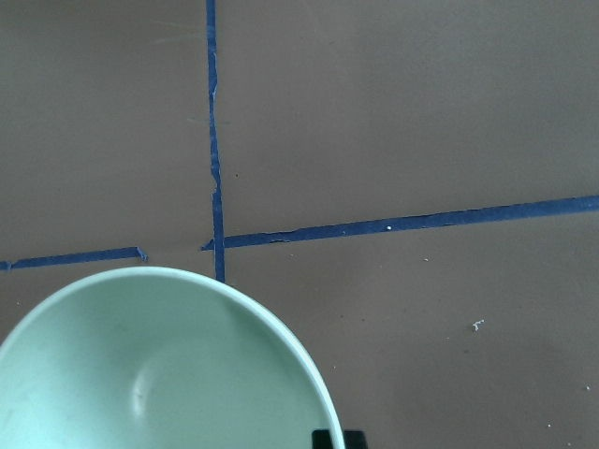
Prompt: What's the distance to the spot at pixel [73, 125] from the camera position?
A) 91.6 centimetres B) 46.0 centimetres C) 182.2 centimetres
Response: B)

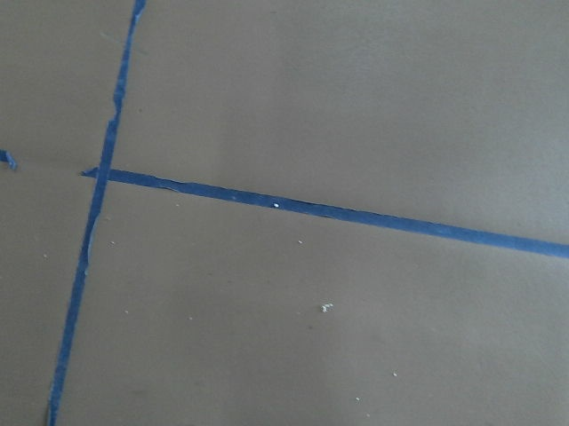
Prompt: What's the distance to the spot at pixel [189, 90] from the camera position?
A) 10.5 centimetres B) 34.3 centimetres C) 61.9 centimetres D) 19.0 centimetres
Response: B)

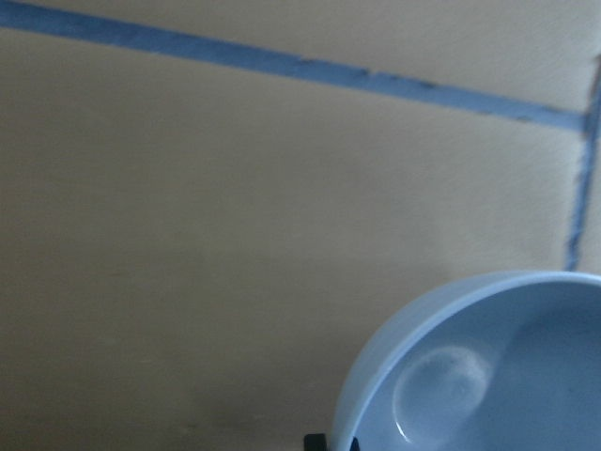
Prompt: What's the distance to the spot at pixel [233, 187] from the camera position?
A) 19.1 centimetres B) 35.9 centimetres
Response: A)

